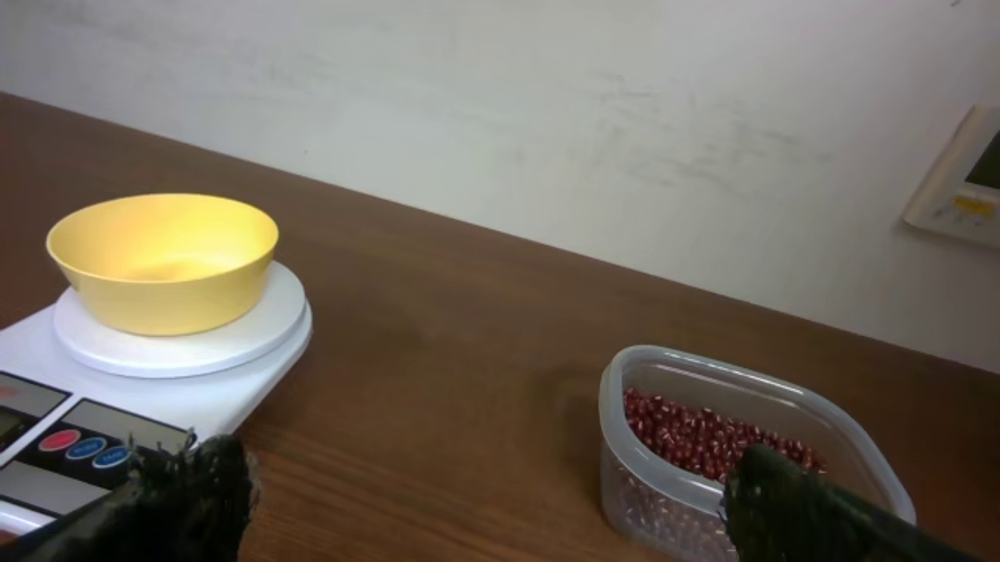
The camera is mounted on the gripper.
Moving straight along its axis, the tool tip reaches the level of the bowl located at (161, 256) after twenty-five centimetres.
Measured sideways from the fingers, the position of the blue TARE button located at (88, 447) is twenty centimetres to the left.
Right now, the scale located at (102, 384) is twenty-eight centimetres from the gripper tips.
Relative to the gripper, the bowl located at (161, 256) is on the left.
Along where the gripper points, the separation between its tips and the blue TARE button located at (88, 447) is twelve centimetres.
